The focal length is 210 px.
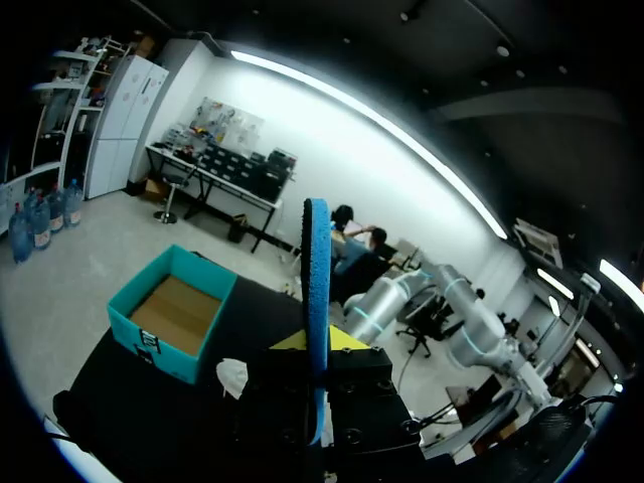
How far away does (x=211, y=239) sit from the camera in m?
2.542

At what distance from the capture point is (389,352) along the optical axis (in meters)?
2.362

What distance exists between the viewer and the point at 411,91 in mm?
2296

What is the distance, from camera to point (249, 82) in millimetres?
2387

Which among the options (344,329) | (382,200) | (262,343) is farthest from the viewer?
(382,200)

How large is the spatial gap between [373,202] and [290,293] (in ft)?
6.209

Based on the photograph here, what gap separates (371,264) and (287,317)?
57.92 inches

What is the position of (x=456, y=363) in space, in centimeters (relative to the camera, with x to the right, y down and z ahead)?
(37.1, 32.4, 43.8)

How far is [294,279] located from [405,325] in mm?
2052

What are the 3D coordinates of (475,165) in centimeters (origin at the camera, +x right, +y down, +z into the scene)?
(262.5, -140.1, 275.8)

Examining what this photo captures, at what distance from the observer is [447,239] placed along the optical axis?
3595 mm

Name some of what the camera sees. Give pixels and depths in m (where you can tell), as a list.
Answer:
- blue insole (317,293)
- teal shoebox (170,318): 0.548 m

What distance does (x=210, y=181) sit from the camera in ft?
9.478

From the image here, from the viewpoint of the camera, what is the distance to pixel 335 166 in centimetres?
300.4

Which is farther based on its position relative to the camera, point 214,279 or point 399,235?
point 399,235

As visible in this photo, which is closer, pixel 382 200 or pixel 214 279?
pixel 214 279

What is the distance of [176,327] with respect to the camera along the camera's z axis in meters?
0.537

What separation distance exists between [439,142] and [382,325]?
325.7 centimetres
